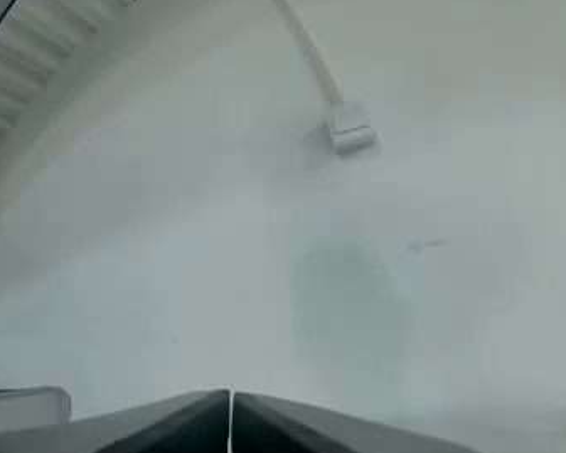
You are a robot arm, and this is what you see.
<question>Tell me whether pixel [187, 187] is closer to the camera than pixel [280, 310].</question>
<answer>no</answer>
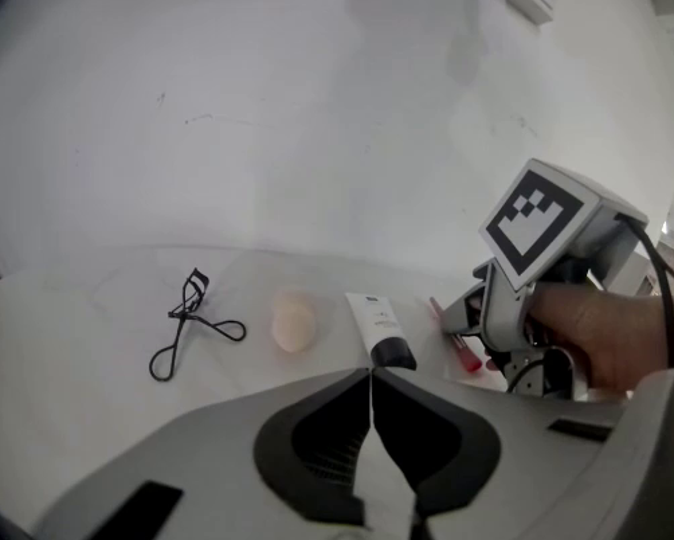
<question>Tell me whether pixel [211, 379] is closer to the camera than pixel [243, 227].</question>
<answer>yes</answer>
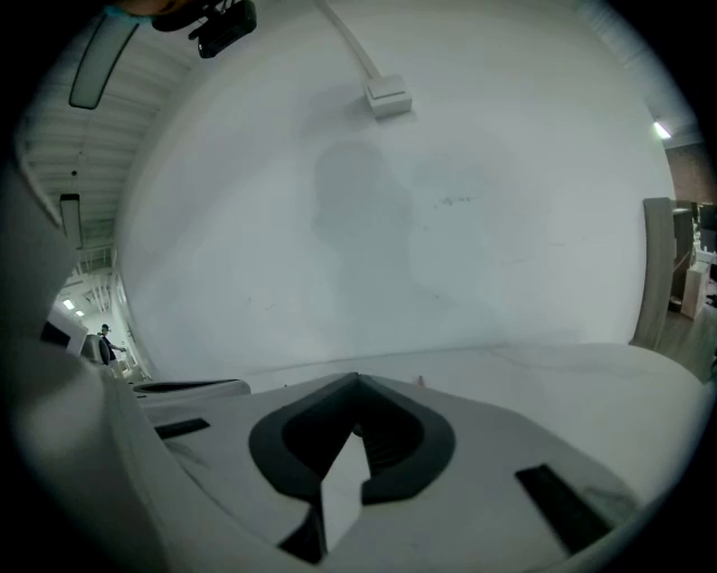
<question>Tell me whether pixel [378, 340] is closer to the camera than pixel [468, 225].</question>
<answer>no</answer>
